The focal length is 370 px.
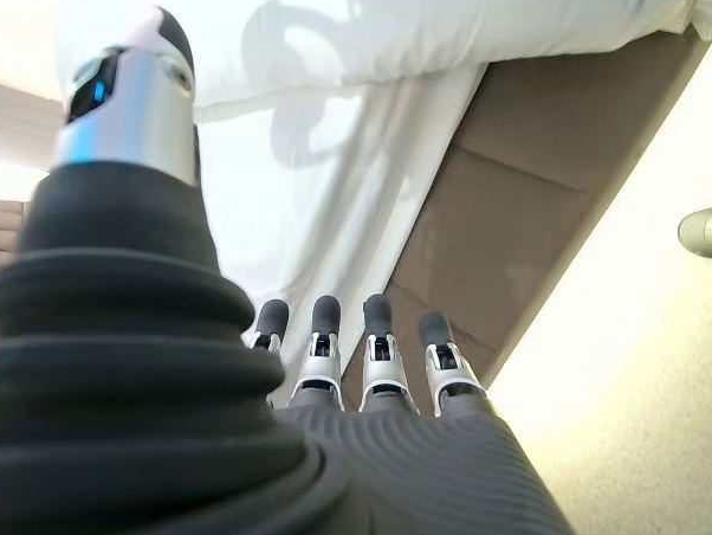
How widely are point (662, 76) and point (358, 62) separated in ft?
0.941

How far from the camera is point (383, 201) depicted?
1.574ft

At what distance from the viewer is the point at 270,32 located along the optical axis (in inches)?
16.08

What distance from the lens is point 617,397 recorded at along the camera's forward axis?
1.746 feet

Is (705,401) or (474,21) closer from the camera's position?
(474,21)

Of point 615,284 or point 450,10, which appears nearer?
point 450,10

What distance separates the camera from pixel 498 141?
1.484 ft

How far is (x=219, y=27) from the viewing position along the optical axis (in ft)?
1.477

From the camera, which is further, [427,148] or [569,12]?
[427,148]

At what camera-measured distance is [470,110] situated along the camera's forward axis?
475 mm

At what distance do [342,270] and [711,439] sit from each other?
45.9 cm

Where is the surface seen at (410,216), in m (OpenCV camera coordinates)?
(0.074, -0.071, 0.508)

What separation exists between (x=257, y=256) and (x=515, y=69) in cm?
38.5

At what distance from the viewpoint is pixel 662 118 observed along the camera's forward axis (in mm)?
389

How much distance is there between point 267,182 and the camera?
477 mm

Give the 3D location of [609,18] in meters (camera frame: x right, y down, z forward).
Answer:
(0.211, -0.209, 0.324)

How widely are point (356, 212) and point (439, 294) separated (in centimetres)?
15.1

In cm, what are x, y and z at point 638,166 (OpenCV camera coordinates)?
(28.5, -10.5, 40.6)

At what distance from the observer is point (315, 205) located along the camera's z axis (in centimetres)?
43.7

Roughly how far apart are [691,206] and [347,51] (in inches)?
18.46

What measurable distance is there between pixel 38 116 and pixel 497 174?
266.2 cm
